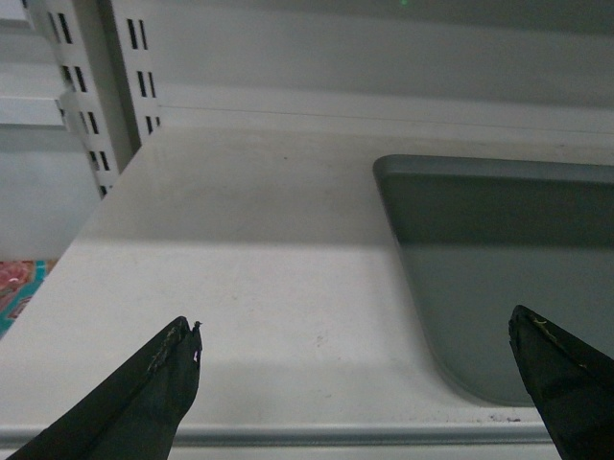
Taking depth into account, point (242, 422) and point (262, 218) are 170 mm apart.
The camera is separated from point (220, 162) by 388 mm.
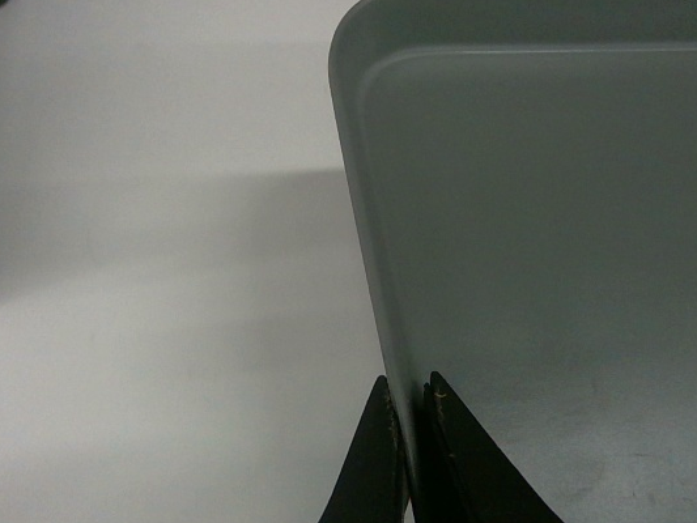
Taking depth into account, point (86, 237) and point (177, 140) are 56 mm apart.
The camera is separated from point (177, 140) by 224 mm.
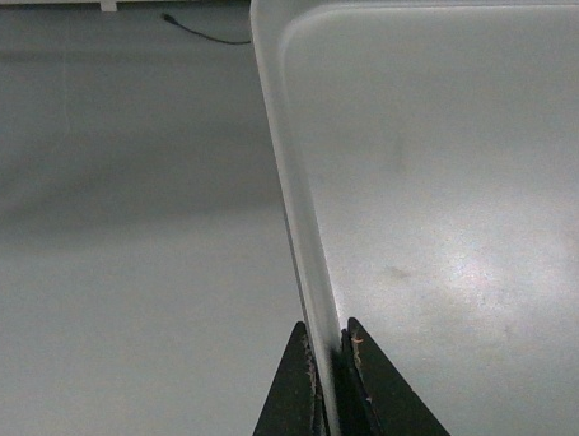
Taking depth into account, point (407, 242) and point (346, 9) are 75 mm apart.
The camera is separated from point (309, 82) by 135 mm.
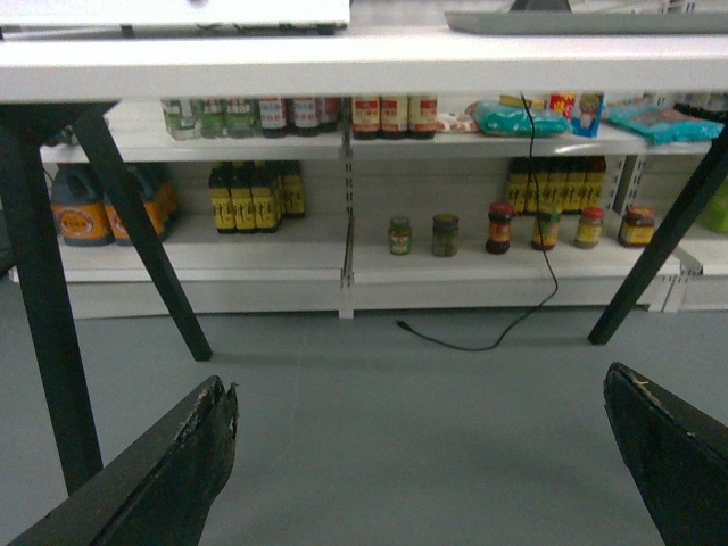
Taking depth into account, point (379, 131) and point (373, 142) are 54 mm apart.
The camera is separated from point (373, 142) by 1112 mm.
